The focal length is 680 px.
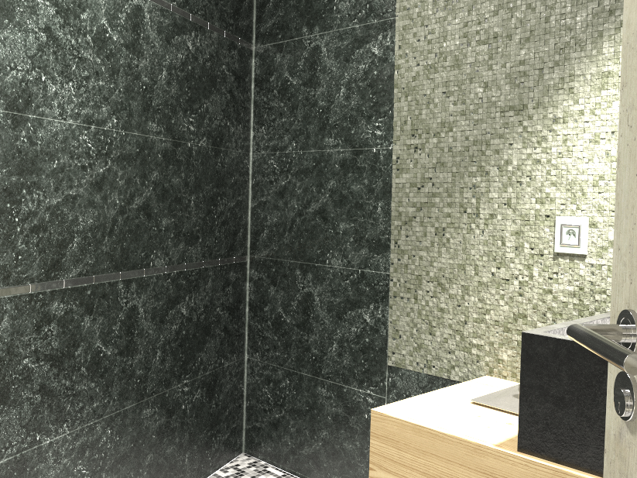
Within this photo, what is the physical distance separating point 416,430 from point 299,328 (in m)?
1.46

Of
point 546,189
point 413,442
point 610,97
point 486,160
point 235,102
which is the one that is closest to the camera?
point 413,442

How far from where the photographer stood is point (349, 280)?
3143 millimetres

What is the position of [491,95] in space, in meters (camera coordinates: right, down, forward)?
(0.66, -0.55, 2.53)

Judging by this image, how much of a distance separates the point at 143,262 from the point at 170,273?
20cm

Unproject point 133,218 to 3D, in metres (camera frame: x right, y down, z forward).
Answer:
(-0.73, -0.08, 2.83)

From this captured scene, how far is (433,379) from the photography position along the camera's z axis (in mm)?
2775

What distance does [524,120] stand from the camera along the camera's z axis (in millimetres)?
2420

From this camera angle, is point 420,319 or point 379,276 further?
point 379,276

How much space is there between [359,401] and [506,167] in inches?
51.0

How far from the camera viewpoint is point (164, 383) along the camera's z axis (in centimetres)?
308

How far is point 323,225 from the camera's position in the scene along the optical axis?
3.27 meters

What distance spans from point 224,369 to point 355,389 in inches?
30.6

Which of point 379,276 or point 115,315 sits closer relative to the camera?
point 115,315

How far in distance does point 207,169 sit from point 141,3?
2.67 feet

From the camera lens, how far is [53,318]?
2.46m

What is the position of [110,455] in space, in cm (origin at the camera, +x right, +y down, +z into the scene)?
(-80, 84, 277)

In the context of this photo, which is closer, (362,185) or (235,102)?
(362,185)

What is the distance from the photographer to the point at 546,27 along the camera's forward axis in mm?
2347

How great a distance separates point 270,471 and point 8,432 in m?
1.53

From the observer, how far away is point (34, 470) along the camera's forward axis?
7.94 feet

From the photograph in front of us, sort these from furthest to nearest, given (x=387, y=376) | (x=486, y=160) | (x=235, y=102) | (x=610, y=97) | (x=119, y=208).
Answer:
1. (x=235, y=102)
2. (x=387, y=376)
3. (x=119, y=208)
4. (x=486, y=160)
5. (x=610, y=97)

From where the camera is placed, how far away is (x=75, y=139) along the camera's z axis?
2510 mm
